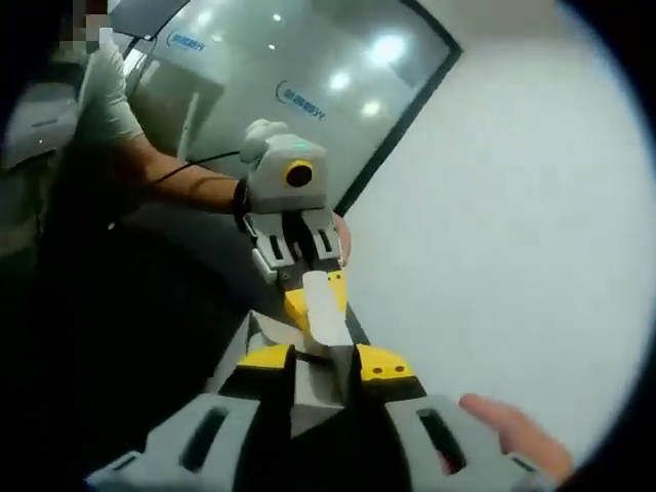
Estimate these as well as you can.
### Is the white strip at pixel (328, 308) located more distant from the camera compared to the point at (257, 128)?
No.

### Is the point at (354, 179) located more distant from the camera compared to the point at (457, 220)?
Yes.

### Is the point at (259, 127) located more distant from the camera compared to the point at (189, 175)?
No.

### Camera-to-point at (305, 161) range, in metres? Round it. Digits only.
0.16

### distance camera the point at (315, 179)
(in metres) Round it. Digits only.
0.18

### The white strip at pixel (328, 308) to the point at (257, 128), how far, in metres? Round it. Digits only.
0.16

